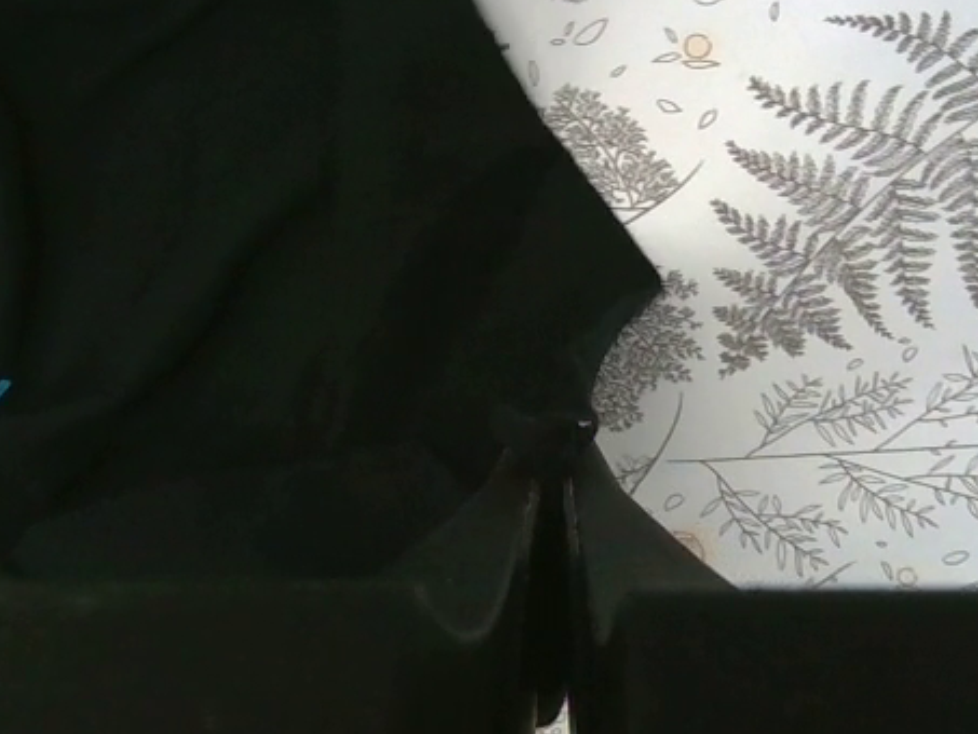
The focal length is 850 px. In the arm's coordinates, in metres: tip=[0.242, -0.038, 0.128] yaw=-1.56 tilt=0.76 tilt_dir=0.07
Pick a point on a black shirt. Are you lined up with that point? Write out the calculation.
Black shirt: pixel (197, 169)
Going straight down, the gripper lands at: (581, 350)
Gap right in the image ≈ -0.118 m
Gap up in the image ≈ 0.055 m
Image right, in the arm's axes = (cos(yaw), sin(yaw)) = (cos(-1.56), sin(-1.56)) = (0.011, -1.000)
Image up, in the arm's axes = (-sin(yaw), cos(yaw)) = (1.000, 0.011)
Move = gap right × image right + gap up × image up = -0.118 × (0.011, -1.000) + 0.055 × (1.000, 0.011) = (0.054, 0.119) m
Goal = tip + move = (0.242, -0.038) + (0.054, 0.119) = (0.296, 0.081) m
Distance to move = √(0.054² + 0.119²) = 0.131 m
Lined up (within 0.02 m)? 0.131 ≥ 0.02, so no
